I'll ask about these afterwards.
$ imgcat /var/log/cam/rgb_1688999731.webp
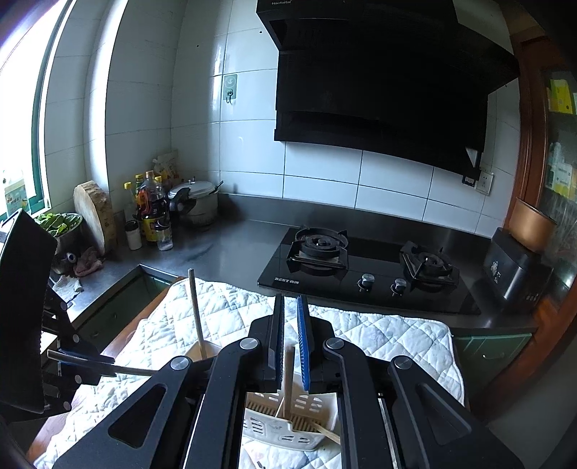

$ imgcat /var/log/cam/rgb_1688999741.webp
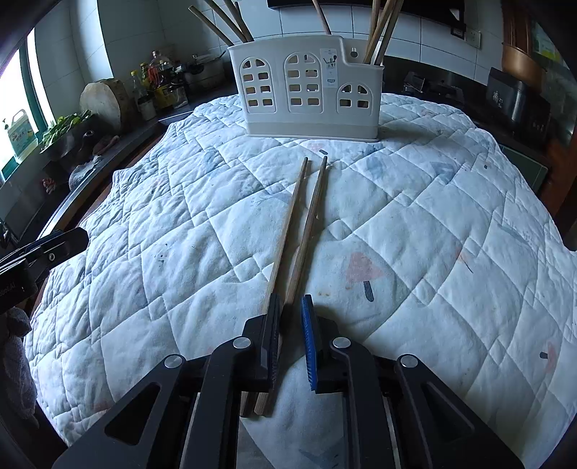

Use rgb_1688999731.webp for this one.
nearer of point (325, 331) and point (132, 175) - Point (325, 331)
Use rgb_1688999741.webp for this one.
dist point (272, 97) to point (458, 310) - 30.2 centimetres
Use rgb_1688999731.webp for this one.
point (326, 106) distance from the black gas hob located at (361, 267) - 60.8 centimetres
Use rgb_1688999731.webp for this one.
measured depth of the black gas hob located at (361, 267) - 74.5 centimetres
